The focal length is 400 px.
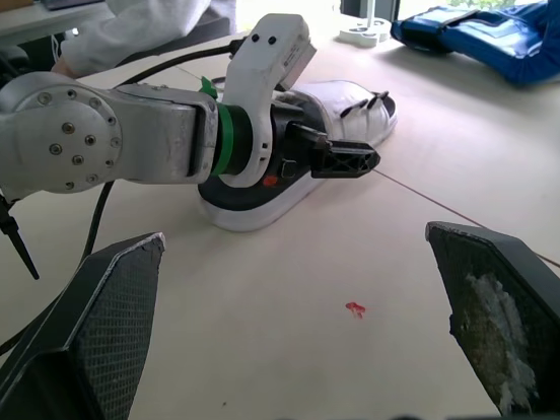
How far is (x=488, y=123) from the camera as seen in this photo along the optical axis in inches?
17.52

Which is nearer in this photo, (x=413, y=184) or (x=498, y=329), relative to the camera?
(x=498, y=329)

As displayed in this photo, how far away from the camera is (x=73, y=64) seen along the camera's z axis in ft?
2.642

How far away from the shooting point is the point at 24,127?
177 mm

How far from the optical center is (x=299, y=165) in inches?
11.55

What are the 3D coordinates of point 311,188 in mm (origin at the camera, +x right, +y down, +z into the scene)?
(28, -19, 353)

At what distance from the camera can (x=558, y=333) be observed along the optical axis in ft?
0.195

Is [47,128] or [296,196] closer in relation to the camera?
[47,128]

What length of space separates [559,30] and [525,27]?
0.097 meters

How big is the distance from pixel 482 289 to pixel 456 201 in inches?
11.22

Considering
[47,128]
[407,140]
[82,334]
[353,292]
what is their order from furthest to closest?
[407,140] > [353,292] > [47,128] > [82,334]

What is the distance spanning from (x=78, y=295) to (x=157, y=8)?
34.19 inches

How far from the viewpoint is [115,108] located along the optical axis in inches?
7.93

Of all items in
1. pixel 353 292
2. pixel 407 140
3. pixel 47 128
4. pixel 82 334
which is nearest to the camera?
pixel 82 334

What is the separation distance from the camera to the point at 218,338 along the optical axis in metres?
0.246

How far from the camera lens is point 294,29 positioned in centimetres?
24.6

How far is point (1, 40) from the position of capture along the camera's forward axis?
2.955 feet

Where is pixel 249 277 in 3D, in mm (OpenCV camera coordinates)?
(-23, 49, 284)

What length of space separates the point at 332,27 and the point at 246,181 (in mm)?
611

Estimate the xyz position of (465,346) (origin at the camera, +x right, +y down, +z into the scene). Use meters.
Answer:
(0.039, 0.029, 0.083)

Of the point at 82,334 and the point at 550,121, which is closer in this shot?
the point at 82,334

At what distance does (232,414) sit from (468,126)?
0.387 meters
